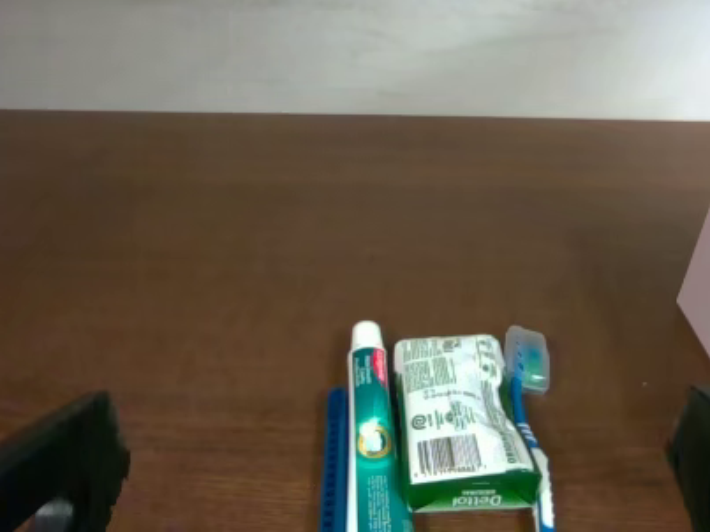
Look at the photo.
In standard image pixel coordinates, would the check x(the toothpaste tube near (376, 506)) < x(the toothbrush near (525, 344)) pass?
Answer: Yes
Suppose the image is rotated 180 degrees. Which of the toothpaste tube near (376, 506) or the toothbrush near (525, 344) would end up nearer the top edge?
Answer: The toothpaste tube
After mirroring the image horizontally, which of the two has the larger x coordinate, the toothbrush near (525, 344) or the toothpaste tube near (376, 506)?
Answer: The toothpaste tube
